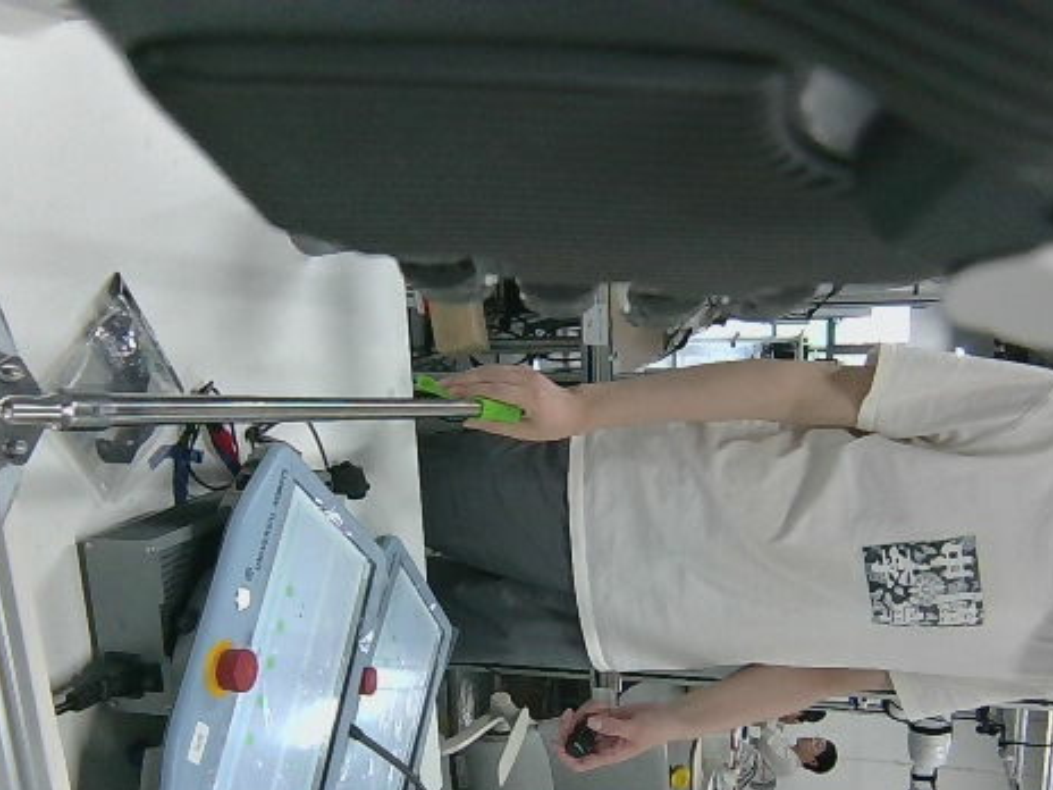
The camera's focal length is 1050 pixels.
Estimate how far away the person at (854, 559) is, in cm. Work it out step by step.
Actual span ≈ 38.0 cm
Edge pixels: (846, 365), (860, 690)
Span in the image = √((860 - 846)² + (690 - 365)²) = 325 px
Distance from the camera = focal length × actual span / span in the image = 1050 × 38.0 / 325 = 122.8 cm
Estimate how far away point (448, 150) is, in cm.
8.4
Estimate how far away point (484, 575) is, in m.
1.33
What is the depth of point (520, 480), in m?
1.23
